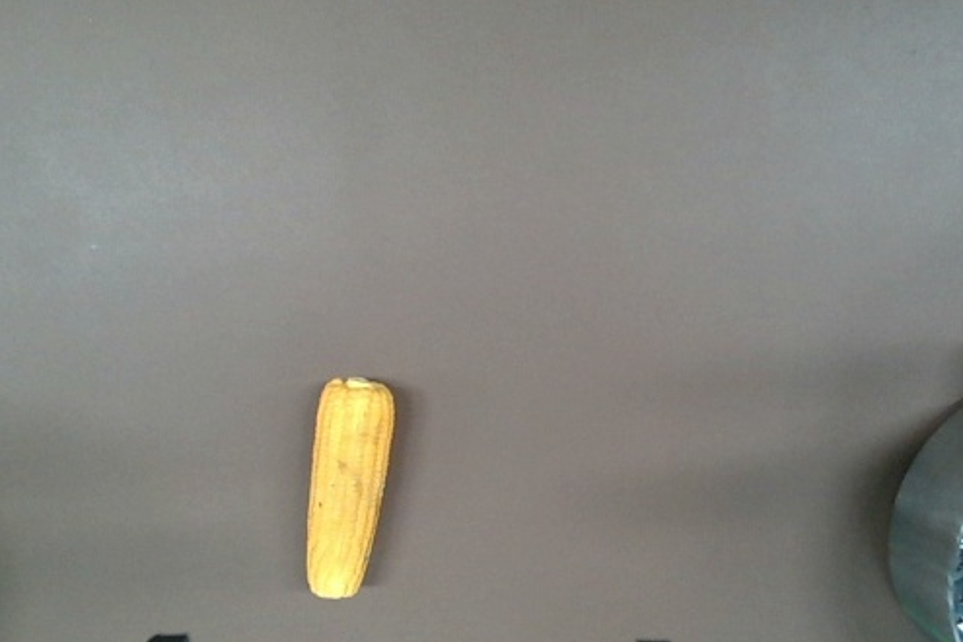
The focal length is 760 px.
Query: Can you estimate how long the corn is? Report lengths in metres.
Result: 0.155 m
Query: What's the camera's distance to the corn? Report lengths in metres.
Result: 0.490 m
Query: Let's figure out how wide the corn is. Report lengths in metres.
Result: 0.048 m
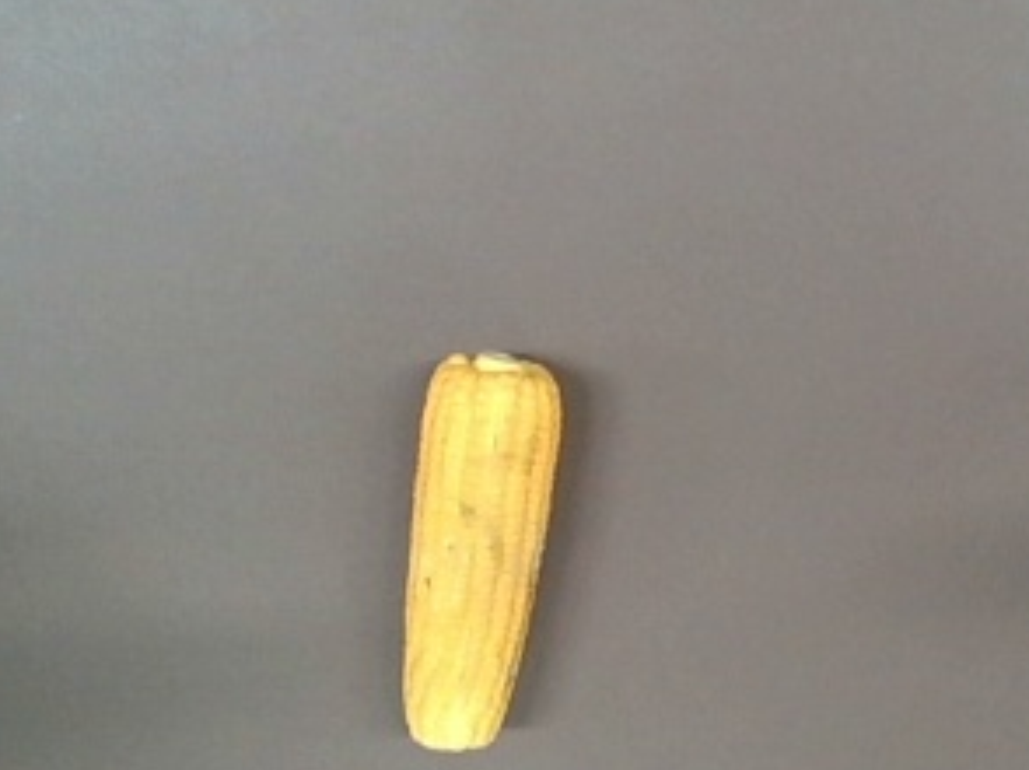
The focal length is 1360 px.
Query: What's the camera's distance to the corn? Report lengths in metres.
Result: 0.489 m
